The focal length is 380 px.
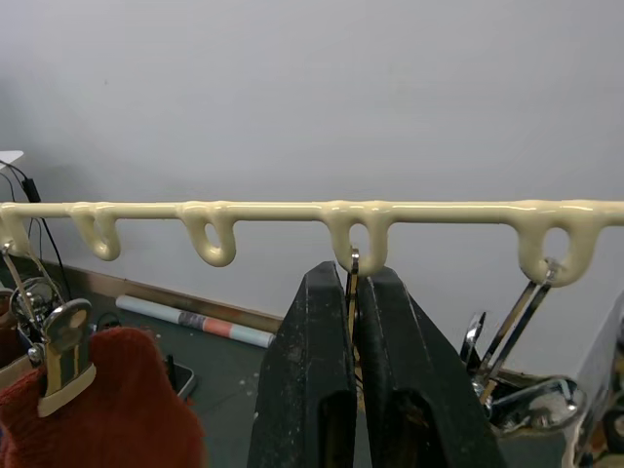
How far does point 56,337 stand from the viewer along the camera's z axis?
0.398 feet

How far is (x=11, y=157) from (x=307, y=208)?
1102 mm

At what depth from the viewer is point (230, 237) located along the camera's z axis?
96mm

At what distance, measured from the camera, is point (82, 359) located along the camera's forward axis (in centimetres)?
12.8

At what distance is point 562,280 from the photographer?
0.264 feet

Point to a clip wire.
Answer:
(352,284)

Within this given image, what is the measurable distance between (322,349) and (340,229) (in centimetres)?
3.1

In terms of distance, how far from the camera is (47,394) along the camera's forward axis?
0.398 feet

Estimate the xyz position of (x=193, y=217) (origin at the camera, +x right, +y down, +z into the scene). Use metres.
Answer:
(-0.030, -0.004, 0.096)

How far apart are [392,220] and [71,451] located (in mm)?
135

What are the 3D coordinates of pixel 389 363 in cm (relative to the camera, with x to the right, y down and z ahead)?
(1.3, 2.2, 6.3)

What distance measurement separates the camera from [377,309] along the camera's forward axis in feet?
0.25

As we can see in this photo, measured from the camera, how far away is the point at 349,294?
9.0 centimetres

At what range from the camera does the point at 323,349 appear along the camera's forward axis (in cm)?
6.5
